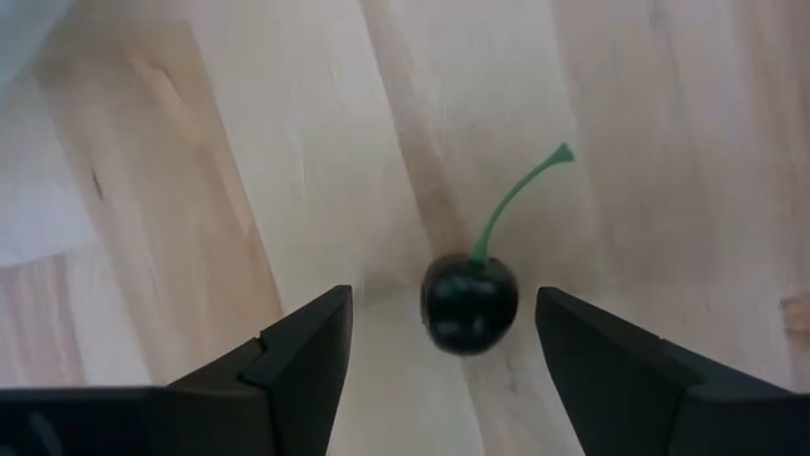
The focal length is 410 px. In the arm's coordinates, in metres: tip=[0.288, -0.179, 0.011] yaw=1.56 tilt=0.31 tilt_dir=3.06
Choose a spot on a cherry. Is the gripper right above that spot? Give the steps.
Cherry: at (468, 302)
Where the gripper would land: (443, 297)
Offset right in the picture ~ 0.007 m
Offset up in the picture ~ -0.001 m
Picture right, in the arm's axes = (cos(yaw), sin(yaw)) = (cos(1.56), sin(1.56)) = (0.011, 1.000)
Picture up, in the arm's axes = (-sin(yaw), cos(yaw)) = (-1.000, 0.011)
Move = offset right * picture right + offset up * picture up = 0.007 * (0.011, 1.000) + (-0.001) * (-1.000, 0.011) = (0.001, 0.007) m
New position = tip + move = (0.288, -0.179) + (0.001, 0.007) = (0.289, -0.172) m
Distance to move = sqrt(0.001**2 + 0.007**2) = 0.007 m
Lined up (within 0.02 m)? 0.007 < 0.02, so yes
